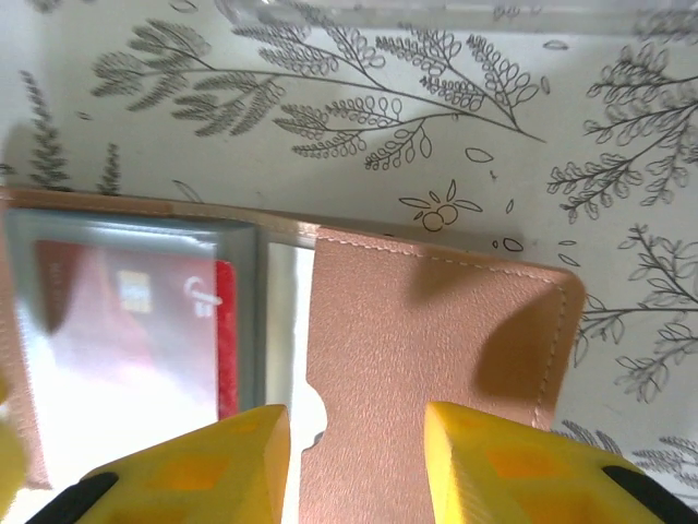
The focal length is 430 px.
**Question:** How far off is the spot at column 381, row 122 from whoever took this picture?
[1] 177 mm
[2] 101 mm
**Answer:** 2

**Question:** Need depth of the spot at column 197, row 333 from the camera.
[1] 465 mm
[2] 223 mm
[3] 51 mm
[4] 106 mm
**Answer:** 4

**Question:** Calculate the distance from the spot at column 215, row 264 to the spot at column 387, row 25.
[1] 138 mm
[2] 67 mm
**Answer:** 2

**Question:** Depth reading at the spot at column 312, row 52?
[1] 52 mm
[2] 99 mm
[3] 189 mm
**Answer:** 2

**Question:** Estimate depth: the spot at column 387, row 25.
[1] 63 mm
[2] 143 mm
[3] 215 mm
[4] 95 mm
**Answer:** 4

